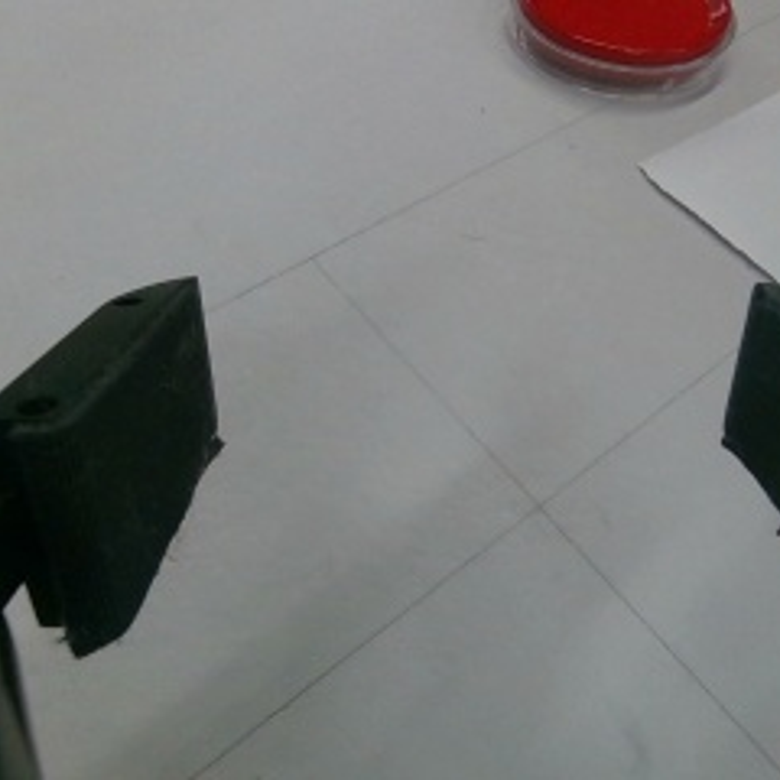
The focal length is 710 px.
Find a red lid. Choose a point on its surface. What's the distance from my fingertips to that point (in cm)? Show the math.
Where the fingertips would meet: pixel (457, 359), depth ~ 10.8 cm
Red lid: pixel (658, 37), depth ~ 23.8 cm
Ahead = object depth - fingertip depth = 23.8 - 10.8 = 13.0 cm
Right of the fingertips ~ 7.4 cm
Down from the fingertips ~ -11.5 cm
Straight-line distance = sqrt(ahead**2 + right**2 + down**2) = sqrt(13.0**2 + 7.4**2 + (-11.5)**2) = 18.9 cm
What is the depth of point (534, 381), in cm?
17.7
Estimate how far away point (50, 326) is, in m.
0.178
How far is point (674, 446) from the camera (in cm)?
17.0
